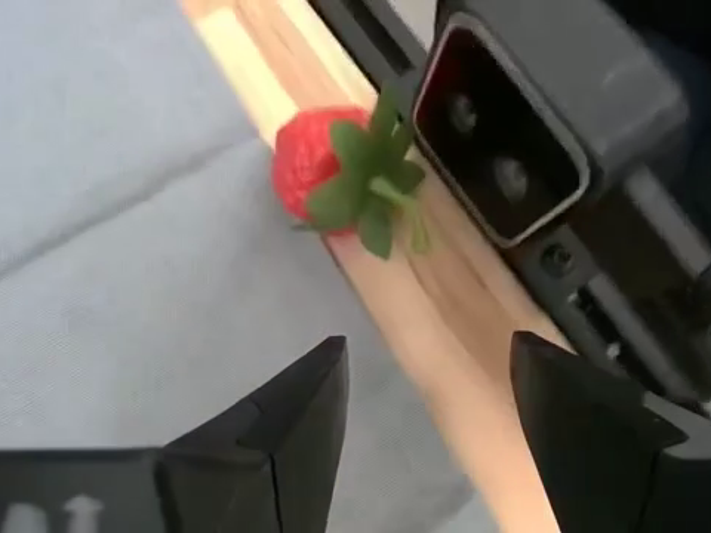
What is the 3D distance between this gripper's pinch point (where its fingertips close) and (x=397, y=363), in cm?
2.6

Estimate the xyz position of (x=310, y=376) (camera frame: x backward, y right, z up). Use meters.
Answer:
(-0.082, -0.008, -0.019)

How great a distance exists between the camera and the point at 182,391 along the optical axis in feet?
0.428

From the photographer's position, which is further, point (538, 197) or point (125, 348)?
point (125, 348)

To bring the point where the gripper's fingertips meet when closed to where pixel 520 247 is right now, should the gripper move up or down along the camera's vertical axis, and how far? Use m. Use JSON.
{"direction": "up", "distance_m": 0.026}

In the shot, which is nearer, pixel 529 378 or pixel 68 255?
pixel 529 378

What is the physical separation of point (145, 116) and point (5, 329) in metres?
0.072

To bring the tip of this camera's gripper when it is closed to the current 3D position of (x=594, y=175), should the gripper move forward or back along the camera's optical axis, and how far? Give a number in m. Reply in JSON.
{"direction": "back", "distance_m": 0.023}

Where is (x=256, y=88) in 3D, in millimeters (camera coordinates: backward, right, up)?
(-154, -31, 57)

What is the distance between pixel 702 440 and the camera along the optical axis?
56mm

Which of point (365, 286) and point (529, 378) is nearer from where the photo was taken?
point (529, 378)

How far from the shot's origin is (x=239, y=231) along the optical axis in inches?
5.57

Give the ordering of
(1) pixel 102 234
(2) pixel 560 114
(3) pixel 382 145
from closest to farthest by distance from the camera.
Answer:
(2) pixel 560 114
(3) pixel 382 145
(1) pixel 102 234

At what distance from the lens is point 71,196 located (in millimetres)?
143

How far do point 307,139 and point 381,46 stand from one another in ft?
0.186

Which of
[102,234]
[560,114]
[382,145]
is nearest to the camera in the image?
[560,114]

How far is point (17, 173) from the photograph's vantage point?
144 millimetres

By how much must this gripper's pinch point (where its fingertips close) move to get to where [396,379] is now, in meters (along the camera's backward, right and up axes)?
(-0.024, -0.005, -0.011)

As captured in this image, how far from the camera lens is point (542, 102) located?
0.286 ft

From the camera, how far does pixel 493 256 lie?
142mm

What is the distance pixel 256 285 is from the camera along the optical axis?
138mm

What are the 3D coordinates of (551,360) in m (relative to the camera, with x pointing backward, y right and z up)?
(-0.086, 0.036, -0.017)

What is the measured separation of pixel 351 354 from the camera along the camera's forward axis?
134 millimetres

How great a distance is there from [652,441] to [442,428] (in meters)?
0.077

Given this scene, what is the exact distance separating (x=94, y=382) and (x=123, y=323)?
0.67 inches

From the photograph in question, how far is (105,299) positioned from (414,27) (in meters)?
0.124

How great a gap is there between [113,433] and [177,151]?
81 millimetres
